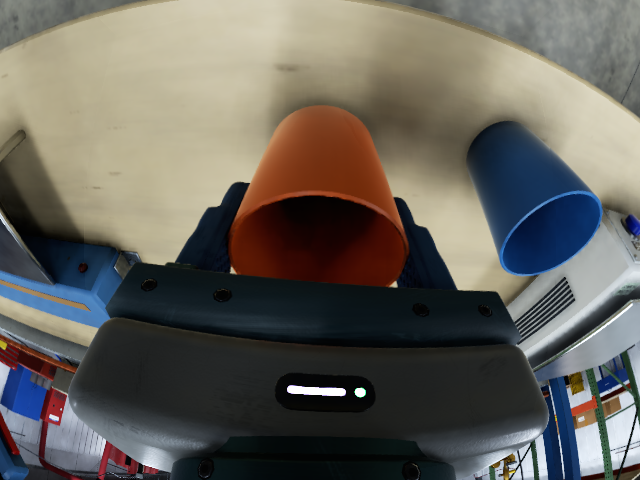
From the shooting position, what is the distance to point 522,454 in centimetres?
593.7

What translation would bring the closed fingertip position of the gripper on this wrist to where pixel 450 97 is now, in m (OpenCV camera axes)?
(0.085, -0.072, 0.003)

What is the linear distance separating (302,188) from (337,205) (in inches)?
3.66

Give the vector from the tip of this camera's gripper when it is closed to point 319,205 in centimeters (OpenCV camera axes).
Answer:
(0.1, -0.3, 2.6)

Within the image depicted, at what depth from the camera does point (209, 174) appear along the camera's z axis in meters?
0.218

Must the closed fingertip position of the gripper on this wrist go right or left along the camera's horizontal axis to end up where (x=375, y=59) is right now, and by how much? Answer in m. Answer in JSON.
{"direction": "right", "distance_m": 0.034}

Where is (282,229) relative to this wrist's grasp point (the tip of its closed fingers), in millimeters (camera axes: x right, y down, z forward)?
(-20, 13, 4)

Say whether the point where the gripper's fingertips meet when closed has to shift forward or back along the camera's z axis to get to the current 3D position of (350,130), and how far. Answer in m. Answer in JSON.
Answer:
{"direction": "back", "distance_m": 0.028}

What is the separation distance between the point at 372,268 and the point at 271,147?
0.075 m

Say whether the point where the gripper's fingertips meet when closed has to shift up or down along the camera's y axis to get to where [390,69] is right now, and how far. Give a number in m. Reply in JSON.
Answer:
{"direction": "up", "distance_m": 0.082}

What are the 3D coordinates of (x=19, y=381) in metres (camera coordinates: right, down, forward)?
(-5.864, 2.761, 3.264)

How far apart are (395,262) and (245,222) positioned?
0.228ft

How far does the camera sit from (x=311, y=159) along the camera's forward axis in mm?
108

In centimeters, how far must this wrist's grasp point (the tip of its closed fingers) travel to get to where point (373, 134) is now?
6.9

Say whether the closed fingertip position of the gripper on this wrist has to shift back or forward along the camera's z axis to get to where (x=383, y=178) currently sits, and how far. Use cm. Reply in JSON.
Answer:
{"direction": "back", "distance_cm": 4.0}

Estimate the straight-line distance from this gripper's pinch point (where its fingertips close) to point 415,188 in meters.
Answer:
0.100

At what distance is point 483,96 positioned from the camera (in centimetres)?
16.1

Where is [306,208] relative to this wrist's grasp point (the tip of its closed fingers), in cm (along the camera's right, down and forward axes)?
(-0.7, 0.0, 2.2)

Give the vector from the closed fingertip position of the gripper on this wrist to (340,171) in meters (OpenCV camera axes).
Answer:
(0.008, -0.005, -0.059)

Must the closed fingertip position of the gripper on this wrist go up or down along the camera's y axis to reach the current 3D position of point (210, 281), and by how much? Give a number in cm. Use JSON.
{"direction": "down", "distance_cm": 3.0}
